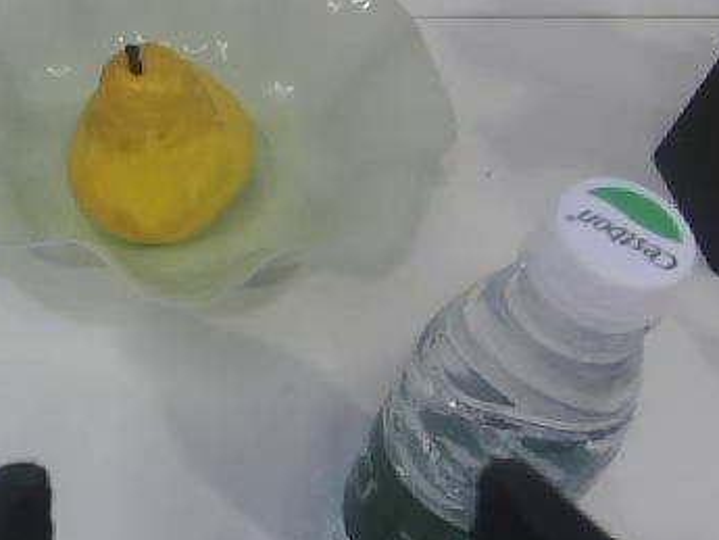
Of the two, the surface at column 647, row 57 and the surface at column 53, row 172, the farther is the surface at column 647, row 57.
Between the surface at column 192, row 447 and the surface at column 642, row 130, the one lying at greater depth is the surface at column 642, row 130.
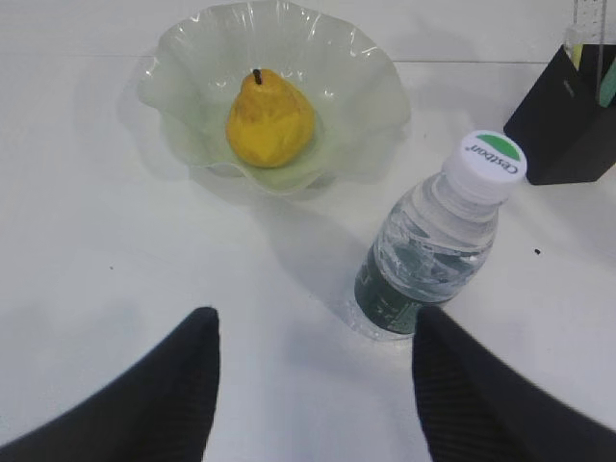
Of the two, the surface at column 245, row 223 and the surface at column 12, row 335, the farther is the surface at column 245, row 223.
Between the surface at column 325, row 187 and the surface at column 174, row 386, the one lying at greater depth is the surface at column 325, row 187.
